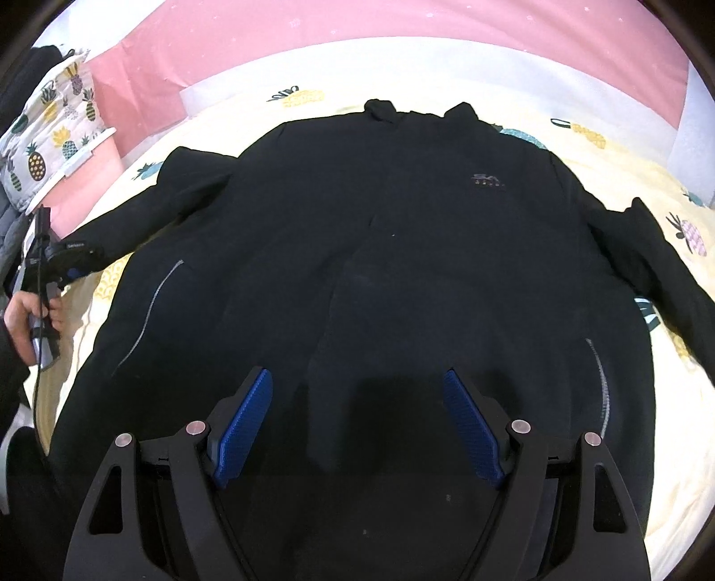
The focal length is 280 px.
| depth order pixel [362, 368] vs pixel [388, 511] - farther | pixel [362, 368] |
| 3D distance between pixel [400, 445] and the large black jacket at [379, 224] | 17.1cm |
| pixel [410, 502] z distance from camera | 10.5cm |
